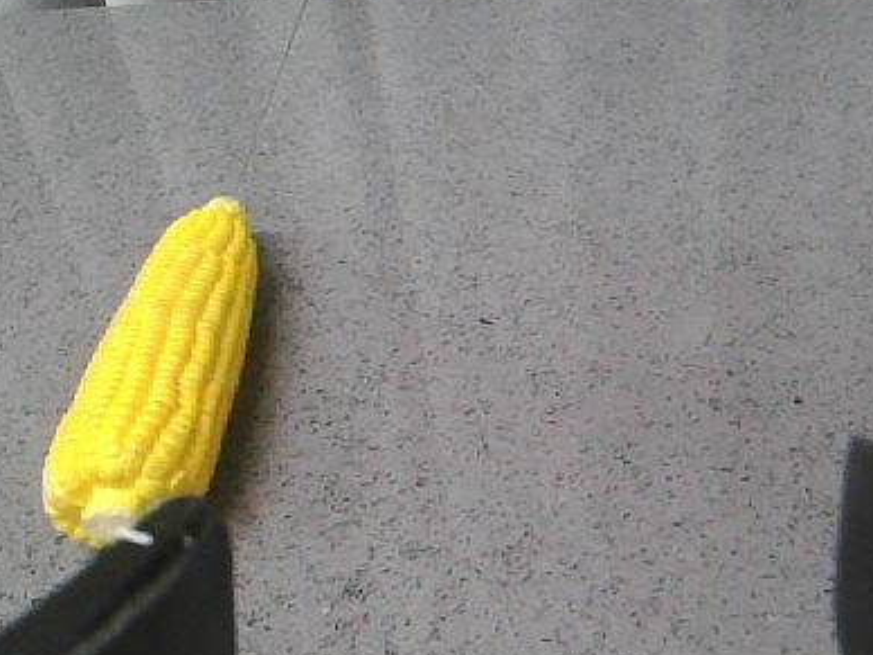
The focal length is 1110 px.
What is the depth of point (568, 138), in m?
0.562
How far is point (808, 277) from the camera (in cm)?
45.5
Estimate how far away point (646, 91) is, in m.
0.598
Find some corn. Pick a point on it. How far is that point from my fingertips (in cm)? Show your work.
Where the fingertips would meet: at (548, 568), depth ≈ 11.7 cm
Corn: at (138, 435), depth ≈ 33.8 cm
Forward = object depth - fingertip depth = 33.8 - 11.7 = 22.1 cm
Right of the fingertips ≈ -11.9 cm
Down from the fingertips ≈ 2.0 cm
Distance = √(forward² + right² + down²) = √(22.1² + (-11.9)² + 2.0²) = 25.2 cm
